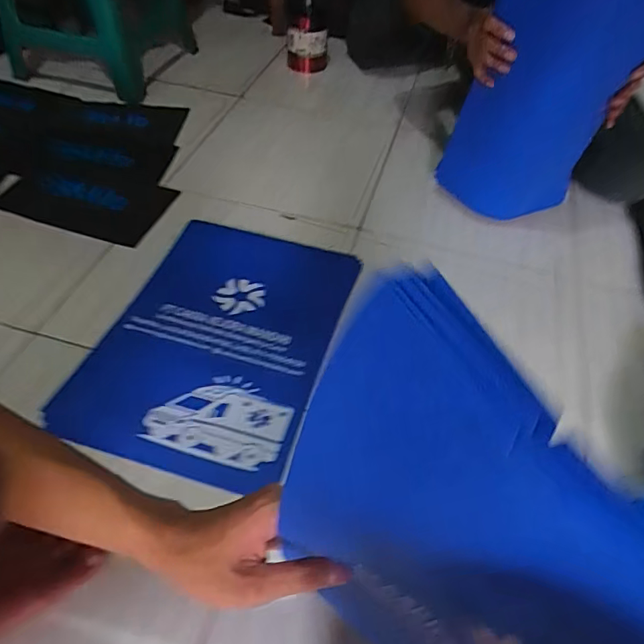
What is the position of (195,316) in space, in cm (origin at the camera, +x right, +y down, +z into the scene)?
(-19.2, -0.8, 75.6)

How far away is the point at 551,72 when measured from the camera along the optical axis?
765mm

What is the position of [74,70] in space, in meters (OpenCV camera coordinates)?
(-0.617, -0.625, 1.251)

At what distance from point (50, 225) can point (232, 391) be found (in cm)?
50.3

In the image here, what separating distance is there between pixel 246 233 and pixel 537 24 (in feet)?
1.827

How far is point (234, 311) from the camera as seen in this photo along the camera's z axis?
0.762 m

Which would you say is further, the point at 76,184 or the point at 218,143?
the point at 218,143

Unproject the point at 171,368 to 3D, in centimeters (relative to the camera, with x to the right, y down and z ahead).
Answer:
(-21.1, 6.5, 70.0)

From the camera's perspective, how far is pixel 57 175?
40.01 inches

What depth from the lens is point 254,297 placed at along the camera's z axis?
31.39 inches

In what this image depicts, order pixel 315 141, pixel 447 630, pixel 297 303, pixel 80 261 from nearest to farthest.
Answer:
pixel 447 630, pixel 297 303, pixel 80 261, pixel 315 141

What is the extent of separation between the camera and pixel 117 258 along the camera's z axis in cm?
86.9

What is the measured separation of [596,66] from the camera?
745mm

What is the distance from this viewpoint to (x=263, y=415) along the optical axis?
0.654m

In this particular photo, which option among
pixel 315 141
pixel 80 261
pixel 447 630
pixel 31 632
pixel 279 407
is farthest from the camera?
pixel 315 141

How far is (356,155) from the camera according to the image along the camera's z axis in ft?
3.869

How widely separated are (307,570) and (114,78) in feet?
4.467

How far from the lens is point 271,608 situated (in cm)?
51.0

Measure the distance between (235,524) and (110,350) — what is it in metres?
0.473

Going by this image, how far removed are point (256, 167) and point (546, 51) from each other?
1.962 ft

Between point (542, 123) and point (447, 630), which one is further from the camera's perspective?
point (542, 123)

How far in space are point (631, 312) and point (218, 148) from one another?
3.005 ft

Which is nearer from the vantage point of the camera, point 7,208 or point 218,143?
point 7,208
